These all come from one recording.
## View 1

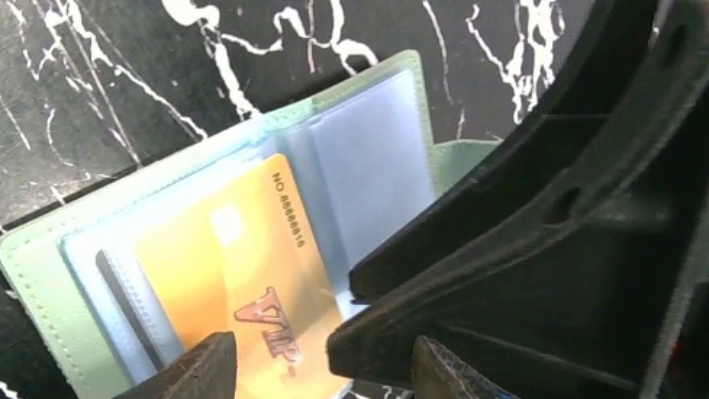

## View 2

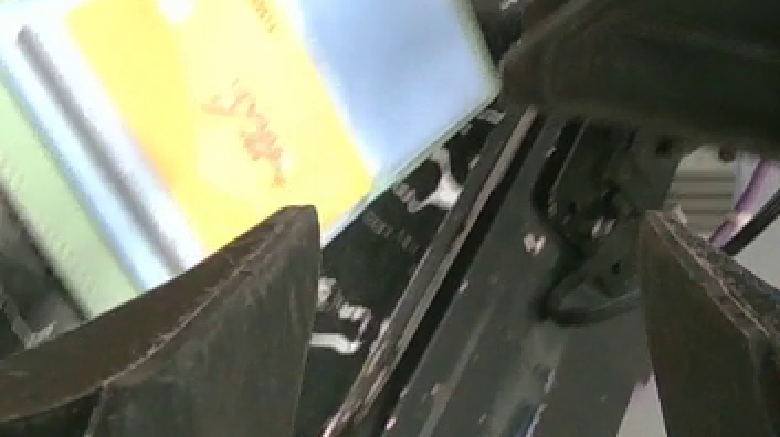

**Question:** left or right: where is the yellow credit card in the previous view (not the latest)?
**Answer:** Left.

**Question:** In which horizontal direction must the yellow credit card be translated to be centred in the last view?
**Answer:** Right.

